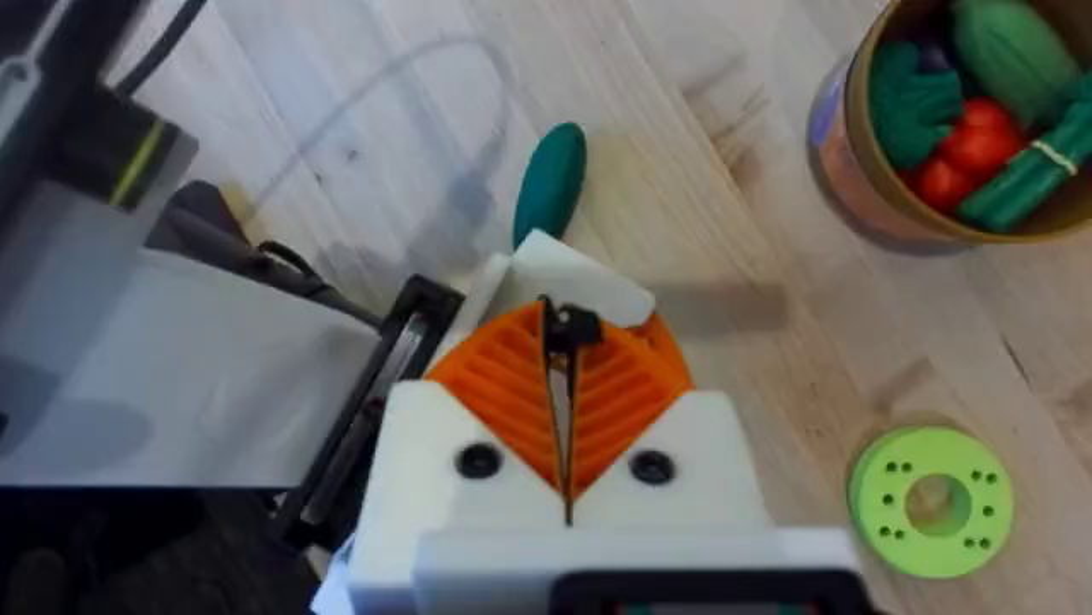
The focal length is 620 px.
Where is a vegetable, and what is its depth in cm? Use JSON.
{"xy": [550, 176], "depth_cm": 36.8}
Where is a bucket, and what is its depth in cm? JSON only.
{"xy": [882, 168], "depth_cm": 29.1}
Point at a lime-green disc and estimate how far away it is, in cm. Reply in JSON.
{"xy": [932, 501], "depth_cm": 38.2}
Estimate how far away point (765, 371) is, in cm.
38.9
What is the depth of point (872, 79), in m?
0.33
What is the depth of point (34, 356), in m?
0.12
